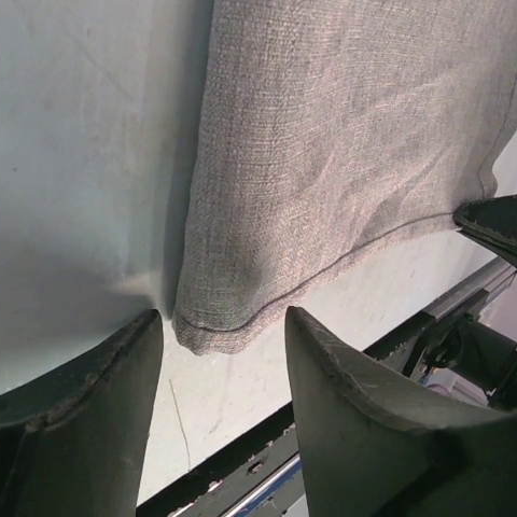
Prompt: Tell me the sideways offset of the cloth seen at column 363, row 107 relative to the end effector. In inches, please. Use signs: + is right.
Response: +2.2

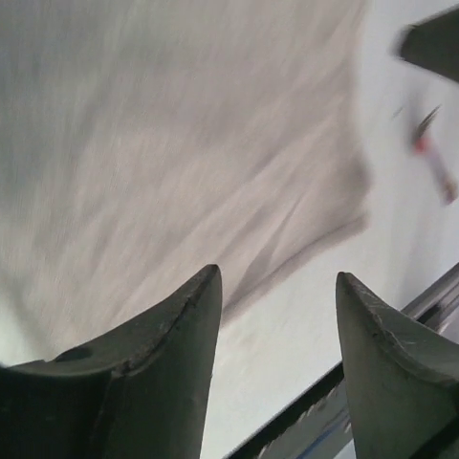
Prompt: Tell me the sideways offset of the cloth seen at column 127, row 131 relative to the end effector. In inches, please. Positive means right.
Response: -2.7

